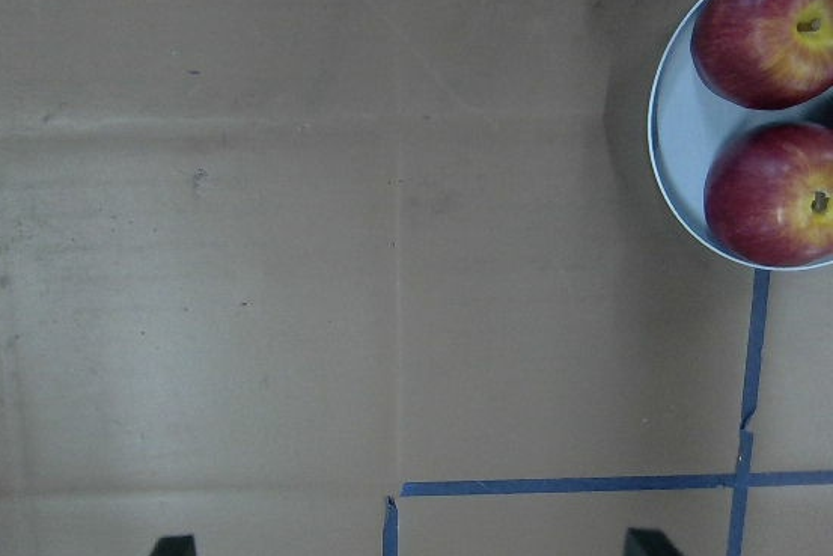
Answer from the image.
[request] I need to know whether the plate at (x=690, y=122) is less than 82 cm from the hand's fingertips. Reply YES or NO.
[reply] YES
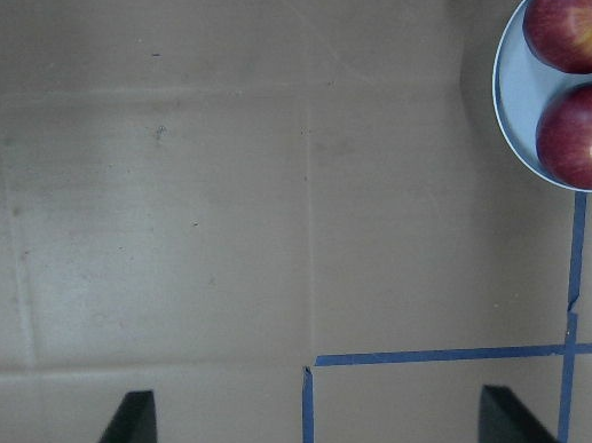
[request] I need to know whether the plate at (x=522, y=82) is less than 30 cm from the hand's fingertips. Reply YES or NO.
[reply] NO
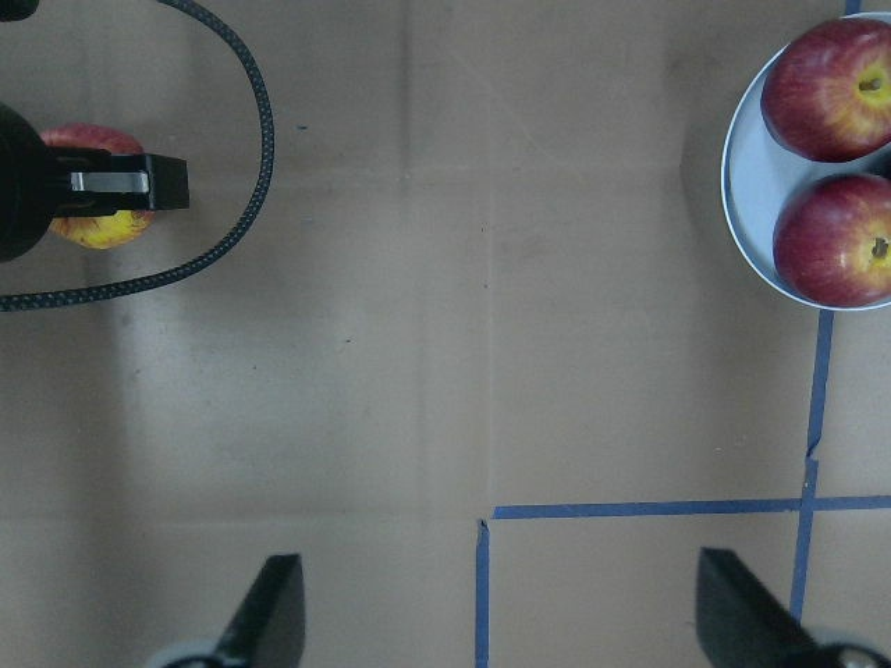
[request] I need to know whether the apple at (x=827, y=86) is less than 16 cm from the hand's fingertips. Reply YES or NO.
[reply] NO
